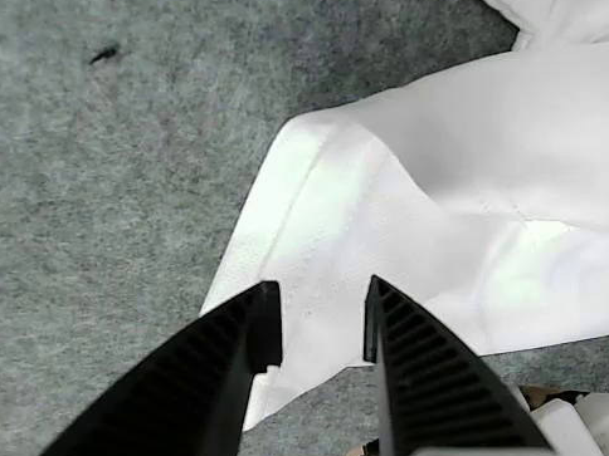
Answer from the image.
> Given 4 in, is the surface at (336, 0) nearer the camera than that?
No.
> Taking depth into account, what's the distance between the surface at (170, 130) and the surface at (336, 0)?
2.2 in.
> Work out which of the surface at (170, 130) and the surface at (34, 432) is closer to the camera.
The surface at (170, 130).
> Say whether the surface at (534, 15) is located less than 3.7 in from the camera that shot this.
No.
> distance from the surface at (266, 145) to the surface at (34, 432)?
5.9 in.
> How far is the surface at (266, 145) from where the picture was taken?
6.5 in.
> Depth reading at the surface at (232, 89)?
6.0 in.
